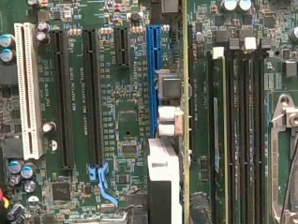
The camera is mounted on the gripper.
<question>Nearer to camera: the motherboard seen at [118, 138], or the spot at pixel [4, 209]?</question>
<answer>The spot at pixel [4, 209]</answer>
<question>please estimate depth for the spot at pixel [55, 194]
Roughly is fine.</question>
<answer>Approximately 25 cm</answer>
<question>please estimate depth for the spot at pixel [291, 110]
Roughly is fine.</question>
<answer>Approximately 25 cm</answer>
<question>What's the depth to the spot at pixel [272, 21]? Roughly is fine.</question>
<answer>Approximately 24 cm</answer>
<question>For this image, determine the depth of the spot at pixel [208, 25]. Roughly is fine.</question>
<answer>Approximately 24 cm</answer>
